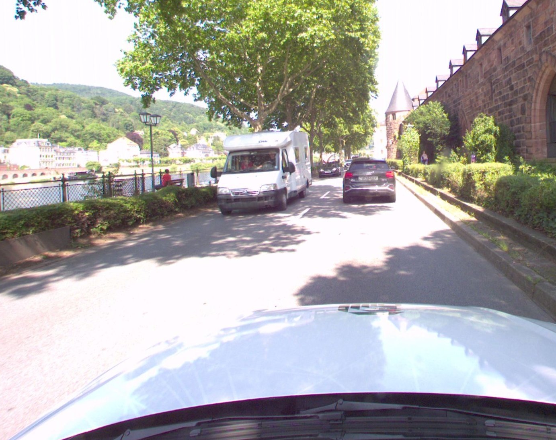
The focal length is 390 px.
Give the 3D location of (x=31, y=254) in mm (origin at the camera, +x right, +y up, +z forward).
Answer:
(-4180, -492, 8175)

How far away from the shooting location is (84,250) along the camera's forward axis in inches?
351

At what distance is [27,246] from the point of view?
811 cm

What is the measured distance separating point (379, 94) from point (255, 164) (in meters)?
45.5

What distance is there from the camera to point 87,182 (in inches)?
726

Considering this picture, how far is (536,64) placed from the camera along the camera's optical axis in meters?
16.5

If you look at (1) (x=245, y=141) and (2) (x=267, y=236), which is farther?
(1) (x=245, y=141)

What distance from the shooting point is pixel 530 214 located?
5.16 metres

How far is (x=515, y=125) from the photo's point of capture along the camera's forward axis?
2000 cm

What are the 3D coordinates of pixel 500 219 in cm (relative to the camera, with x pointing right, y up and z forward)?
(381, -4, 616)

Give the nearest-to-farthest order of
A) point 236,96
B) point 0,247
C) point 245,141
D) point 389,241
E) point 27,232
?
point 389,241
point 0,247
point 27,232
point 245,141
point 236,96

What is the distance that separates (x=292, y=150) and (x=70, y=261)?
24.7ft

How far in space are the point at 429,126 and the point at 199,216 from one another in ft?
90.4

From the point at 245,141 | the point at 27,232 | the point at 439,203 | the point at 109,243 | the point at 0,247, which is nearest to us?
the point at 0,247

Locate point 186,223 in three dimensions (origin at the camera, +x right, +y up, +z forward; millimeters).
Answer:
(-2343, -21, 11584)

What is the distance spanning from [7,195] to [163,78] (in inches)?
765

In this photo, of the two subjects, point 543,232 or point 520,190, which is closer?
point 543,232

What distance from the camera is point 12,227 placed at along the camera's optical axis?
783 centimetres

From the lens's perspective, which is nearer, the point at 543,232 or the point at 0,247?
the point at 543,232

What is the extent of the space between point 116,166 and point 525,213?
17139mm

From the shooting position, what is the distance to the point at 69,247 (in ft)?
29.3

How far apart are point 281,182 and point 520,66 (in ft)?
52.7

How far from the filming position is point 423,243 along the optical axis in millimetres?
6693
